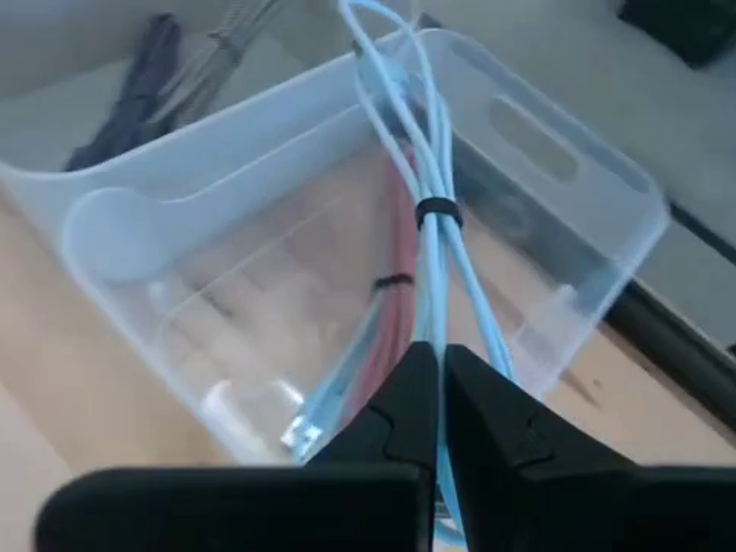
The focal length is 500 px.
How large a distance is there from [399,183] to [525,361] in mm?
117

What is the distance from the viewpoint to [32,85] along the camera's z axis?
0.260 metres

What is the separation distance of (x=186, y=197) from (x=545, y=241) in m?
0.179

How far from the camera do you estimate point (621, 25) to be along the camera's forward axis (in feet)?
7.227

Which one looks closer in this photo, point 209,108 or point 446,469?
point 446,469

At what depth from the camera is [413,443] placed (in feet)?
0.210

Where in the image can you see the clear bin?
[545, 146]

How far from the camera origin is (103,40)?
27.1 centimetres

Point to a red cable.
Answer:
(384, 331)

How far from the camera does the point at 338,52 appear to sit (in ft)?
0.950

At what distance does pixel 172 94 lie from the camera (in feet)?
0.822

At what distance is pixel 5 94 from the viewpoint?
9.96 inches

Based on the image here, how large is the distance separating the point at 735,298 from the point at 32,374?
5.692ft

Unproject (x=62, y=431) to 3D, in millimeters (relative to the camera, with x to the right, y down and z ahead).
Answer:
(-114, 58, 191)

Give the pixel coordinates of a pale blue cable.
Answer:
[428,262]

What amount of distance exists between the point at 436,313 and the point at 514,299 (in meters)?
0.164

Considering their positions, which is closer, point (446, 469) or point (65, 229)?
point (446, 469)

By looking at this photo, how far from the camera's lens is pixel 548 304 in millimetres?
262

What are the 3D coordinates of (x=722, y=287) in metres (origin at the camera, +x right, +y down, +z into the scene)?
(1.063, 0.034, 1.445)

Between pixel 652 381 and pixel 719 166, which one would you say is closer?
pixel 652 381
